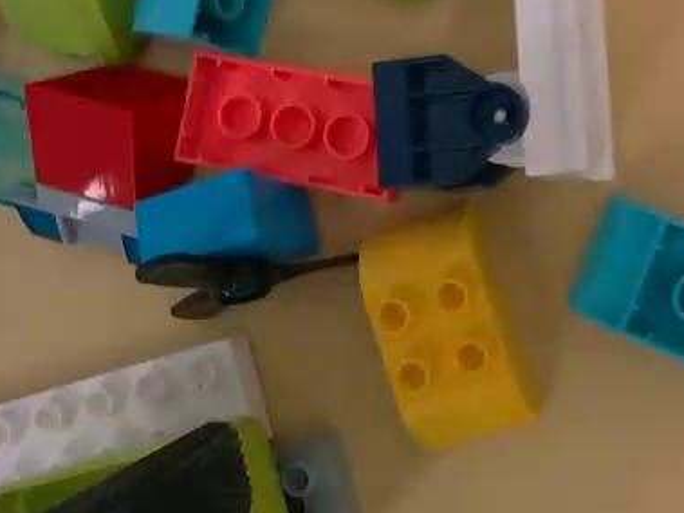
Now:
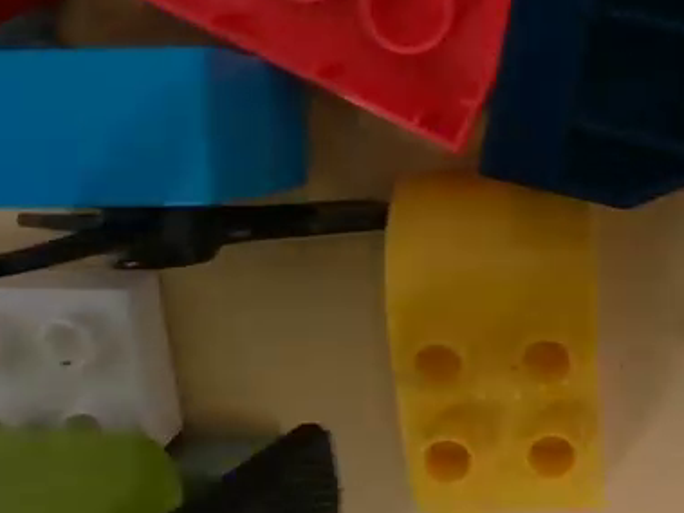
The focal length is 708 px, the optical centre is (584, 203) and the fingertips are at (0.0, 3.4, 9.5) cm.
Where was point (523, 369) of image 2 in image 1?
[441, 307]
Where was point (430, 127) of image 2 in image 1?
[368, 191]
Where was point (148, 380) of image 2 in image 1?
[246, 390]
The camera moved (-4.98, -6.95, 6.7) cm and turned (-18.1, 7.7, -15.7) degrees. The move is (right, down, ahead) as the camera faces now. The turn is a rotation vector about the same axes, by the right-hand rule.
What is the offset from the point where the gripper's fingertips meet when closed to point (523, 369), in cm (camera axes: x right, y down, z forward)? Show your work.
Same point in image 1: (441, 307)
Lens distortion: small
Without the rotation = (441, 307) rotated by (18.1, -7.7, 15.7) degrees = (344, 25)
Shift in y = 25 - 369 = -344 px
Pixels from centre = 25 - 203 = -178 px
Depth = (focal length × move down - pixels from centre × move ahead) / shift = (708 × (-6.95) - (-178) × 6.7) / (-344) = (-4920.6 - (-1192.6)) / (-344) = -3728 / (-344) = 10.8 cm
Right of the camera = (x - centre x) × depth / focal length = (523 - 584) × 10.8 / 708 = -0.9 cm
Down from the camera = (y - centre y) × depth / focal length = (369 - 203) × 10.8 / 708 = 2.5 cm
From the fingertips = (right, down, depth) - fingertips = (-0.9, 2.5, 10.8) - (0.0, 3.4, 9.5) = (-0.9, -0.9, 1.3) cm
Would closing now pinch that exact spot? no
